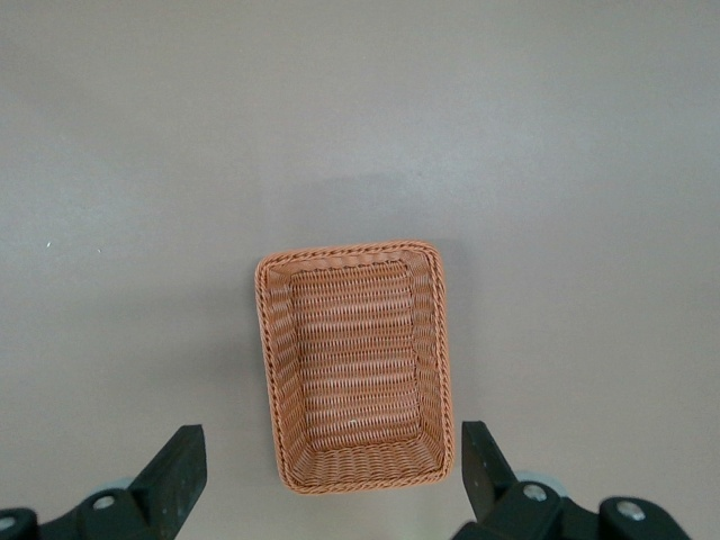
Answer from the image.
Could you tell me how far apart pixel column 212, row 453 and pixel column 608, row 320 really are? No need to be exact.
621mm
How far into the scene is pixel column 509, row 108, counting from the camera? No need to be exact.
595mm
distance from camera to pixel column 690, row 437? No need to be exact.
652mm
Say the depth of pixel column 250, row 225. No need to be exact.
616mm
